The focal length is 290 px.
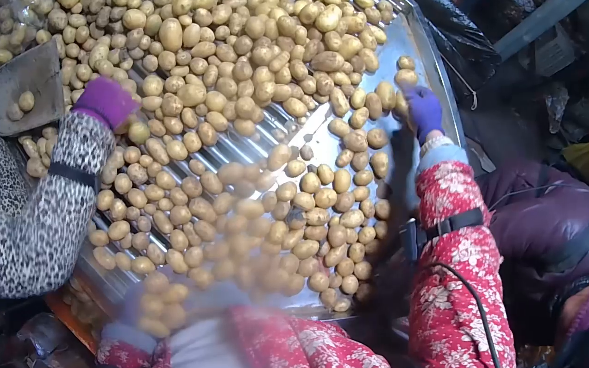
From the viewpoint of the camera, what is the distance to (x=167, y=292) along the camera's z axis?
412 millimetres

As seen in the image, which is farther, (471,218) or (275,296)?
(275,296)

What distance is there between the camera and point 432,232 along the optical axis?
399mm

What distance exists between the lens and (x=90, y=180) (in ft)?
1.009

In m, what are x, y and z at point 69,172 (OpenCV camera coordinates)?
(-0.284, -0.007, 0.281)

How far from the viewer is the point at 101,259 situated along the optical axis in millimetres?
466

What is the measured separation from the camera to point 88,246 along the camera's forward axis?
473 millimetres

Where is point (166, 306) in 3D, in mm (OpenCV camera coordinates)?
(-206, 212, 414)

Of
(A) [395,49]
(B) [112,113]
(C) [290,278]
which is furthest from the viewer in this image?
(A) [395,49]

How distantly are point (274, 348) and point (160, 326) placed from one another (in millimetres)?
266

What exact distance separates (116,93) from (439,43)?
83.5cm

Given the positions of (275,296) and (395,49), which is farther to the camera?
(395,49)

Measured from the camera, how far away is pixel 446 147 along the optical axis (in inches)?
16.92

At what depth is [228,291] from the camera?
568 millimetres

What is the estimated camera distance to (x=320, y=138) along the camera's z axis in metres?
0.585

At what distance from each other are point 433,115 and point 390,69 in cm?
21.3

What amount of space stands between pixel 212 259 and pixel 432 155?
1.446 ft

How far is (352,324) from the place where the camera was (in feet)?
1.830

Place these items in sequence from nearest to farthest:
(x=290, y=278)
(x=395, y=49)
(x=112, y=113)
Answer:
(x=112, y=113), (x=290, y=278), (x=395, y=49)

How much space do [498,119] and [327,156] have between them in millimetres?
1631

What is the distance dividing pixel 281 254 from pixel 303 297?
10.6 centimetres

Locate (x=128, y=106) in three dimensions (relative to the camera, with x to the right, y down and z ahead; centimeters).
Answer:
(-26.1, -11.9, 38.5)
